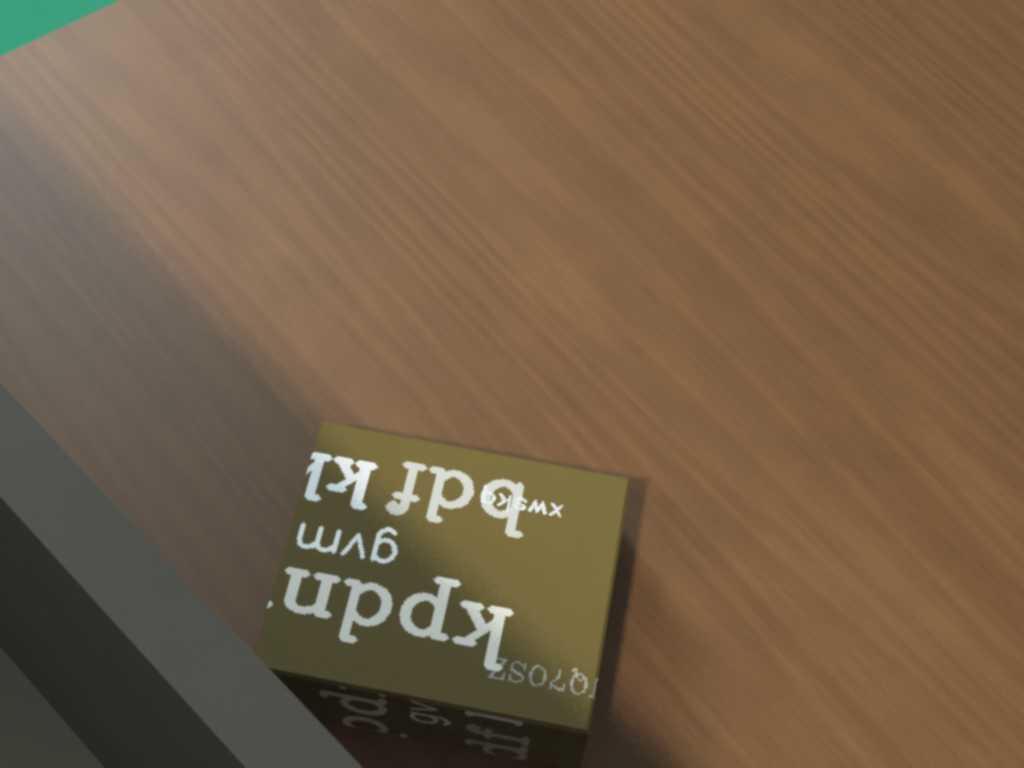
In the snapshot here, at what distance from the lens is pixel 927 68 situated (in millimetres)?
532

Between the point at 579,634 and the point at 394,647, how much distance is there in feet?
0.147

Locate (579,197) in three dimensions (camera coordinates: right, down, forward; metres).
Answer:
(0.021, -0.058, 0.496)

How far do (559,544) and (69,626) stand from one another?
154 mm

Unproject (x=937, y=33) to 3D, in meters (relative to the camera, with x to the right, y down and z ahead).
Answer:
(0.144, -0.119, 0.541)

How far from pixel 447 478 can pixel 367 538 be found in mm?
26

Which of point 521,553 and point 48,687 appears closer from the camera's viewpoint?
point 48,687

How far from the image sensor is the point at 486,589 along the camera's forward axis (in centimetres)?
39.3

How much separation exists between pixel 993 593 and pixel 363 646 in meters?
0.172

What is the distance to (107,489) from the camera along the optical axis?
0.433 metres

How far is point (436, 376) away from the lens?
0.458 meters

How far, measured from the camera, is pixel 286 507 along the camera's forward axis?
43.3cm

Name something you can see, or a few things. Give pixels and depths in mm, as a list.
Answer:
- box (447,594): 391 mm

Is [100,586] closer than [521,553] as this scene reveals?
Yes

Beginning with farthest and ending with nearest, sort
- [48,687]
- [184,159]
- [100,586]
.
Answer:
1. [184,159]
2. [48,687]
3. [100,586]

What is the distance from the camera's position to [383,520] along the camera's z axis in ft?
1.317

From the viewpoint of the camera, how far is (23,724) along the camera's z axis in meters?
0.394

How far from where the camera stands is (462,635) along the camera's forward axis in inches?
15.19
